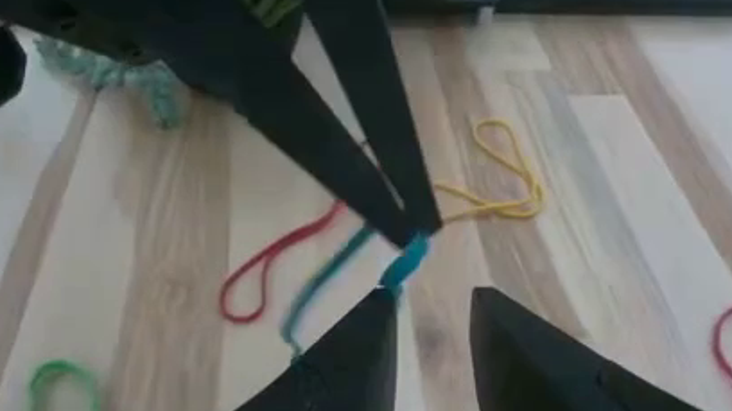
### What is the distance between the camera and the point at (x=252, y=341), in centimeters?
26.4 centimeters

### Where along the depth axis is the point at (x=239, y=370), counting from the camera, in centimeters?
25.4 centimeters

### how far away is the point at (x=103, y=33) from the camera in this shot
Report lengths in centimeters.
11.0 centimeters

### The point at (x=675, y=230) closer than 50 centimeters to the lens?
Yes

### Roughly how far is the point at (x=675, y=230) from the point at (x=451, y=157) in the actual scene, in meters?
0.133 meters

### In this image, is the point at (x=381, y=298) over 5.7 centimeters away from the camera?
Yes

